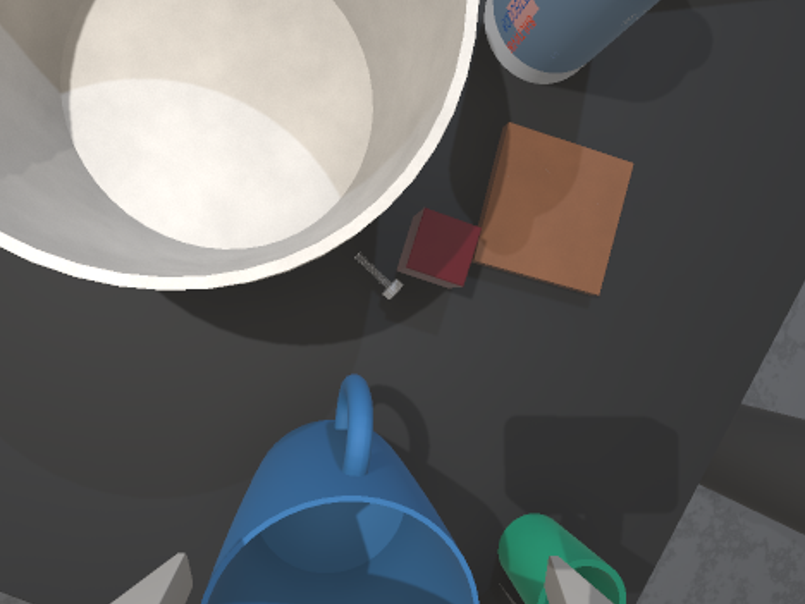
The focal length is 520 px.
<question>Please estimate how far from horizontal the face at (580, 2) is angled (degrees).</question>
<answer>90</answer>
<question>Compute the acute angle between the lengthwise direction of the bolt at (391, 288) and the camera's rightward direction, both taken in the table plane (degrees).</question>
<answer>43</answer>
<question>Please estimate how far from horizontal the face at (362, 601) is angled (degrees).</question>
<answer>88</answer>
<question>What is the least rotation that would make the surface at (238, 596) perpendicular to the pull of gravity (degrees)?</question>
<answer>88</answer>
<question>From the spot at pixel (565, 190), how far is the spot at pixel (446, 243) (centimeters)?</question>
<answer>9</answer>
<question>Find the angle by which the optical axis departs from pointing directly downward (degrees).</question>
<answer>10</answer>
